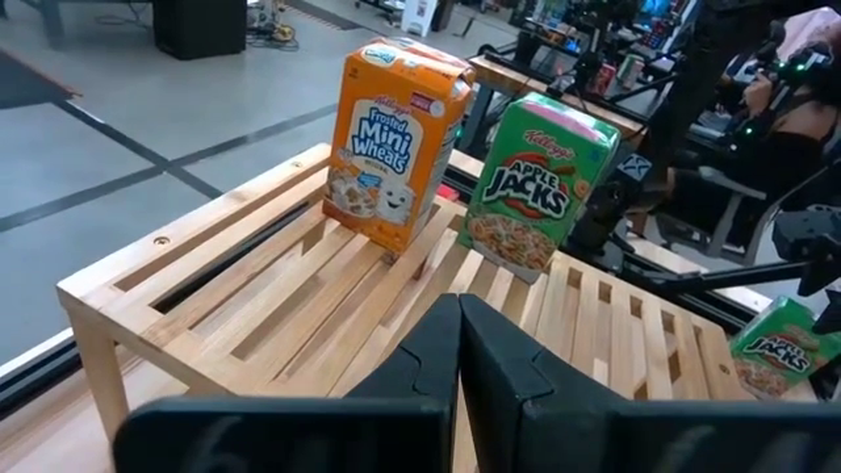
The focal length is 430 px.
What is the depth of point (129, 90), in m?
2.421
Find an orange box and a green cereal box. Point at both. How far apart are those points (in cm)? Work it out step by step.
Orange box: at (408, 90), depth ≈ 25.6 cm
Green cereal box: at (553, 149), depth ≈ 27.9 cm
Offset in the image plane ≈ 10.0 cm
Depth offset = 27.9 - 25.6 = 2.3 cm
Distance = √(offset in the image plane² + depth offset²) = √(10.0² + 2.3²) = 10.3 cm
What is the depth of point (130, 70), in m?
2.608
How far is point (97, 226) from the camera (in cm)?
159.1
